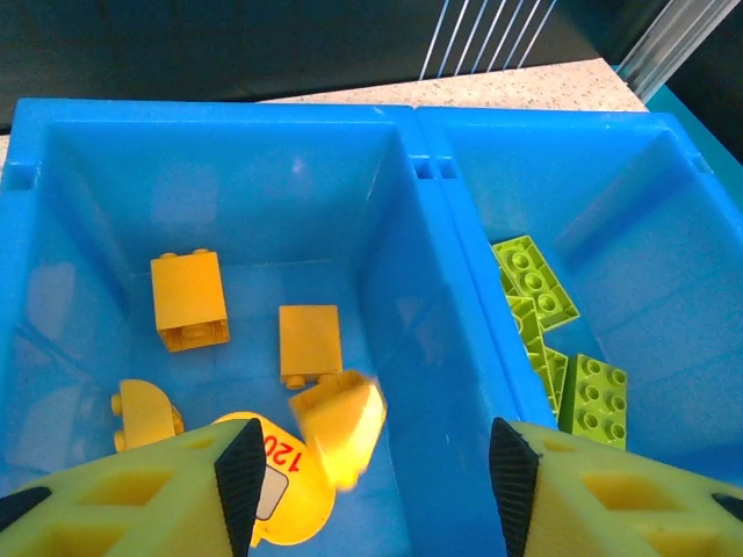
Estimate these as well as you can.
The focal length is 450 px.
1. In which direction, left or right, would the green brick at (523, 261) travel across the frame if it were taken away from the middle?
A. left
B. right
B
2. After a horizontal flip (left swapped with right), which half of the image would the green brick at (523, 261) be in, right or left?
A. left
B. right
A
